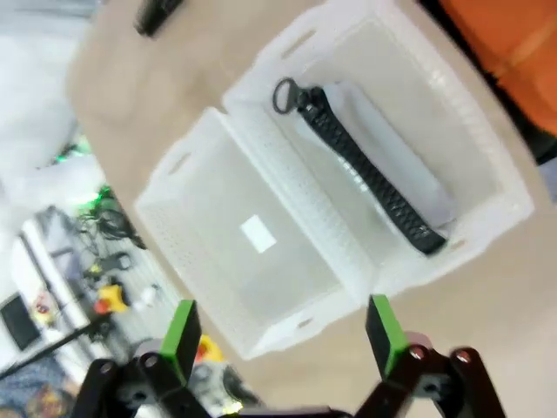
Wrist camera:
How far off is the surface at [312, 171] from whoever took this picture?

Its depth is about 39.5cm.

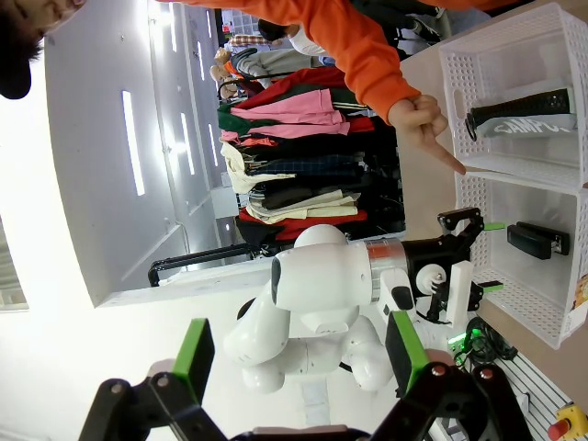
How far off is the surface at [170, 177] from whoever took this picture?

Its depth is about 411.7cm.

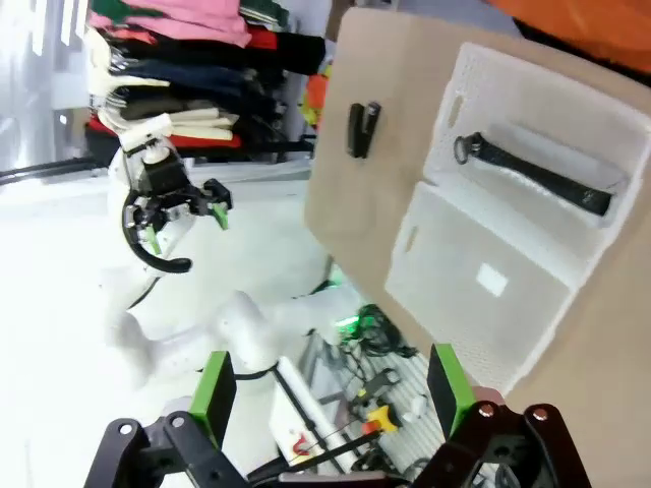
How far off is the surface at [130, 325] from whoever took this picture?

Its depth is about 75.9cm.

